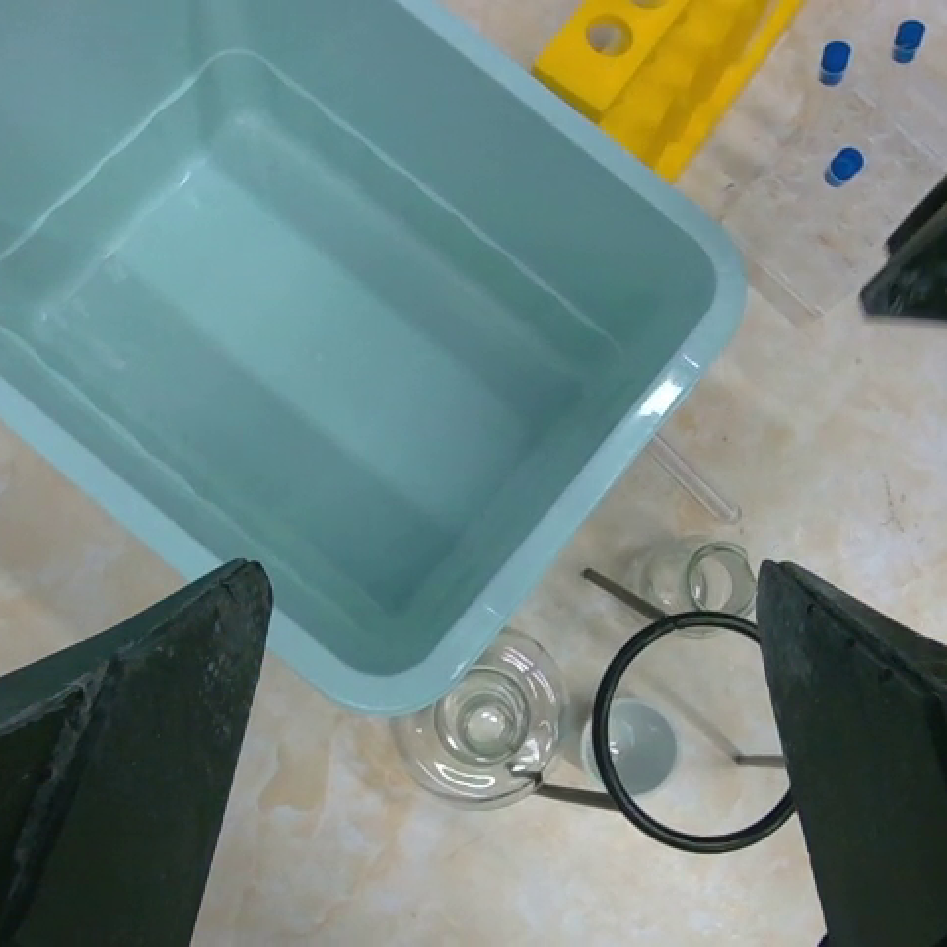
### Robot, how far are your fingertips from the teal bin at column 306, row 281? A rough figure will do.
The gap is 33 centimetres.

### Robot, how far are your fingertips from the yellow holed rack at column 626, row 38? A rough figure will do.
The gap is 33 centimetres.

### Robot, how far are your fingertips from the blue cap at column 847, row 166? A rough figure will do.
The gap is 43 centimetres.

